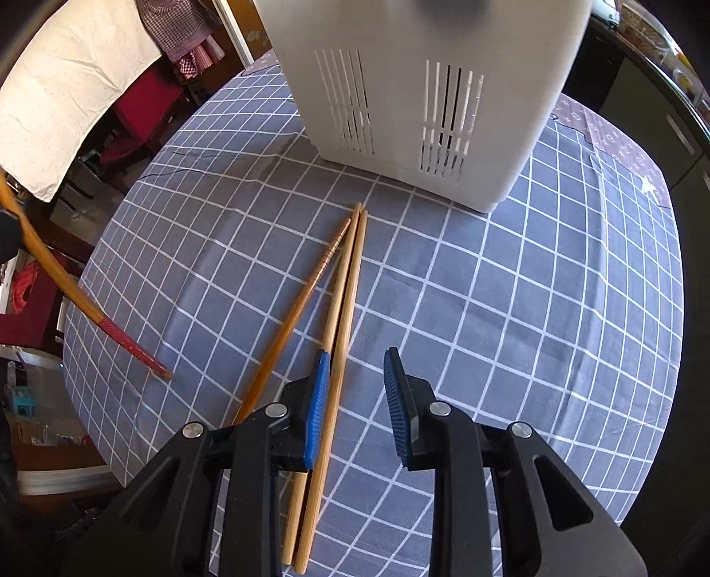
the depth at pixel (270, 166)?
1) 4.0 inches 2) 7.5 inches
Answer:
2
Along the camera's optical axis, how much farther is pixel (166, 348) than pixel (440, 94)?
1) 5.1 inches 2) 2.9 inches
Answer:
2
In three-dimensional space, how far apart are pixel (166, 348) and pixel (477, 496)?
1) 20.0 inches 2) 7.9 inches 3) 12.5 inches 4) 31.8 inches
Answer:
2
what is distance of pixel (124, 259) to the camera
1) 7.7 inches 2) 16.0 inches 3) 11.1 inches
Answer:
1
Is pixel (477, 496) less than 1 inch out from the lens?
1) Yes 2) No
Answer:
2
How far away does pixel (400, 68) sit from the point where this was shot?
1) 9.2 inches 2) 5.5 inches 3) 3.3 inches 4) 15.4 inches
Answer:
3
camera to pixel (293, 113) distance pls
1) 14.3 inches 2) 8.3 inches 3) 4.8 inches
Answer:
2
